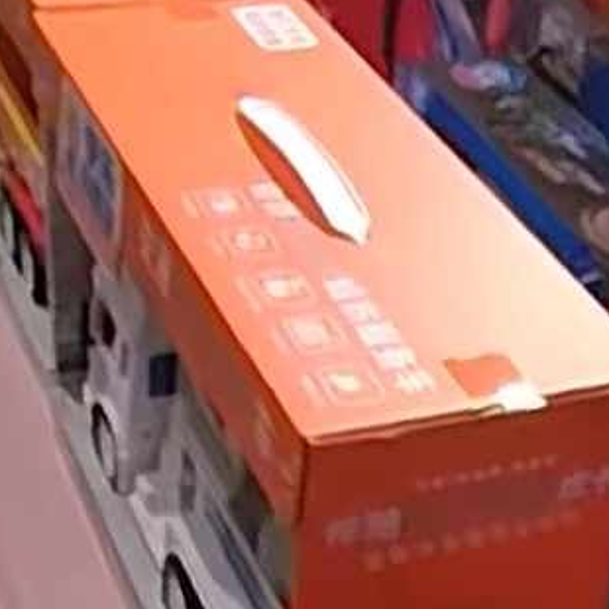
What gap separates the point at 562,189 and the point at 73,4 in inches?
9.42

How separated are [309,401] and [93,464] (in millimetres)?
290

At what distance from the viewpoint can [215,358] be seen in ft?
1.678

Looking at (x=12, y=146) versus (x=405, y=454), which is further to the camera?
(x=12, y=146)

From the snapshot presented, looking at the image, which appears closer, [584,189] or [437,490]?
[437,490]

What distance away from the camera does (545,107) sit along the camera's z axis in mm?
727

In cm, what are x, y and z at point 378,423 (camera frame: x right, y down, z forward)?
(2.2, 3.5, 46.2)

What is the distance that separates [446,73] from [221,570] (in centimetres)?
27.9

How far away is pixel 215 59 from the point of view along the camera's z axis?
723 mm

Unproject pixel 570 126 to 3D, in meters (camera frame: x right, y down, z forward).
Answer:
(0.120, -0.080, 0.710)

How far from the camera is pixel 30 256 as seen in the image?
0.889 meters

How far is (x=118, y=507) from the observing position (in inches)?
28.64

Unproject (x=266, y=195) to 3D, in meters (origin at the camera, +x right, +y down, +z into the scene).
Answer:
(-0.014, -0.039, 0.573)

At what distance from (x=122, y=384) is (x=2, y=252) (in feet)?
0.782

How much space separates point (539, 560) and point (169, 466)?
0.231m

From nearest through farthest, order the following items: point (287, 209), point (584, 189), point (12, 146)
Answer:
point (287, 209) < point (584, 189) < point (12, 146)

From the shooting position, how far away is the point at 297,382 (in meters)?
0.478

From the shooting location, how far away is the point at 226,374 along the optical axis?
0.506 meters

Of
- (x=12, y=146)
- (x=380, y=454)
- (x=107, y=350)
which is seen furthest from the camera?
(x=12, y=146)

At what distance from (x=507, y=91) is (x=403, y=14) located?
0.533ft

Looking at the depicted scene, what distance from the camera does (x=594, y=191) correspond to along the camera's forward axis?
2.167 feet

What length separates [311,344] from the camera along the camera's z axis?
0.494m
